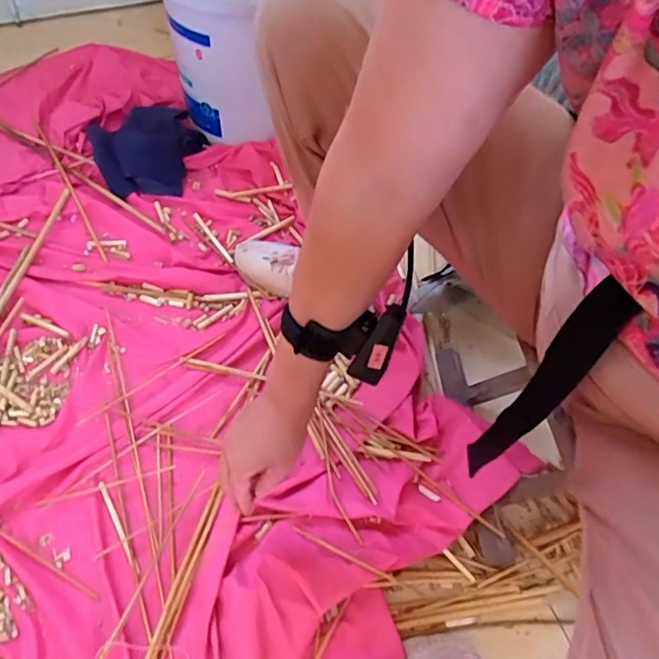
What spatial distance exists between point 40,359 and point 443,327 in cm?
58.6

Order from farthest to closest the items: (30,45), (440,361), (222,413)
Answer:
1. (30,45)
2. (440,361)
3. (222,413)

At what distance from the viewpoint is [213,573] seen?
1.931 ft

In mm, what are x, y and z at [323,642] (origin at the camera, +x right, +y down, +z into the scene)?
(-8, 333, 565)

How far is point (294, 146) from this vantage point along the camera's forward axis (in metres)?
0.488

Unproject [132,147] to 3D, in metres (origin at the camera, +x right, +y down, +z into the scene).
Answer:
(-0.347, -0.320, 0.872)

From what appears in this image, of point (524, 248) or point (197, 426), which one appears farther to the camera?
point (197, 426)

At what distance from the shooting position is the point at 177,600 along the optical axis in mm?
567

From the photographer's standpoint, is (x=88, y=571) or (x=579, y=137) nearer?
(x=579, y=137)

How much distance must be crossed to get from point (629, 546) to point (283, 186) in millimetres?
746

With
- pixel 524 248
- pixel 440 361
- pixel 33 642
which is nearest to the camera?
pixel 524 248

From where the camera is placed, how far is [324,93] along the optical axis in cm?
42.8

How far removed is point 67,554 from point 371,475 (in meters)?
0.371

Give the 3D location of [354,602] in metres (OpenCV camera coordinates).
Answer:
(0.025, 0.302, 0.590)

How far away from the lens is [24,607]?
55.4 centimetres

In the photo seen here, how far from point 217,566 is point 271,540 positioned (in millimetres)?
67

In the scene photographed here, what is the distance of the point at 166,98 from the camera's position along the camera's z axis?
0.972 metres

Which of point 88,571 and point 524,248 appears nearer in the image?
point 524,248

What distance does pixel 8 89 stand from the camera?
95.2 cm

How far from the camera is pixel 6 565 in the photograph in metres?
0.571

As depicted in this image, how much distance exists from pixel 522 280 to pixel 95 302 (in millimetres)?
599

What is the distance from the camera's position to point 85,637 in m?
0.551

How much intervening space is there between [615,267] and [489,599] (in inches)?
18.50
